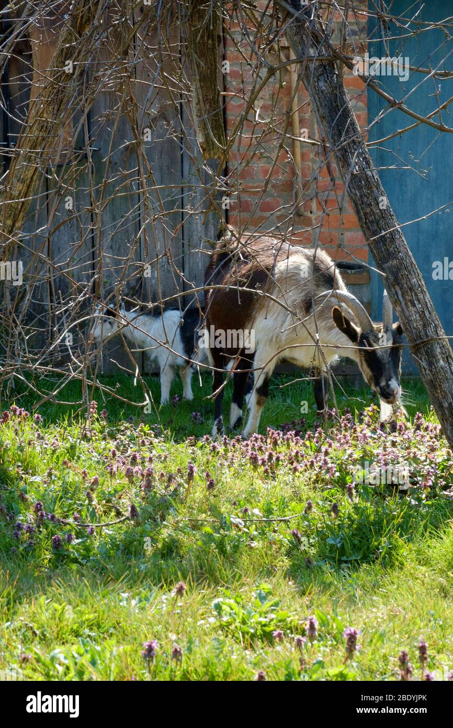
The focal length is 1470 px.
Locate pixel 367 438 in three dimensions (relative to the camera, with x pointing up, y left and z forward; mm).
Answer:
(-457, -871, 9055)

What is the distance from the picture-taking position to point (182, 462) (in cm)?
909

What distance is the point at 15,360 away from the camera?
7.67m

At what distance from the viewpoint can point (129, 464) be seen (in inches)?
348

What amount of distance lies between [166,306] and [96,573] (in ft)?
26.2

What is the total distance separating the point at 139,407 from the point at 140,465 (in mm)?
3220

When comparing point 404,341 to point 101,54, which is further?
point 101,54

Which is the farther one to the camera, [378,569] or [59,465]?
[59,465]

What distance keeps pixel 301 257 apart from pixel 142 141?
5248mm

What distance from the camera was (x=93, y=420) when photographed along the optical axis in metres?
10.4

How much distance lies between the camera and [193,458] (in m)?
9.22

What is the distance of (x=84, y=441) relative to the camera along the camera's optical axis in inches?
382

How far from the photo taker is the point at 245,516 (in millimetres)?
7324

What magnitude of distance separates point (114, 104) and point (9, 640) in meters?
7.93

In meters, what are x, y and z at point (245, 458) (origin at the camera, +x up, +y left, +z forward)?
(-0.59, -0.12, 9.09)

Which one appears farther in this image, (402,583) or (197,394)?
(197,394)

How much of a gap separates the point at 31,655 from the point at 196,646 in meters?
0.56

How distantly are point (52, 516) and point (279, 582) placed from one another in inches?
55.0

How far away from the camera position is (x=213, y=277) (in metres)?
12.1

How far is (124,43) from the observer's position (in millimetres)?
6816

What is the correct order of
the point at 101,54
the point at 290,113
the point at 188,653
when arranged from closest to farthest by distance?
1. the point at 188,653
2. the point at 290,113
3. the point at 101,54

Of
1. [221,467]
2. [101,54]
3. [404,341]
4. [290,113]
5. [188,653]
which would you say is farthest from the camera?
[101,54]

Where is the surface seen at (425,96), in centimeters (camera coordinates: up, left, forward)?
(267, -198, 1462)
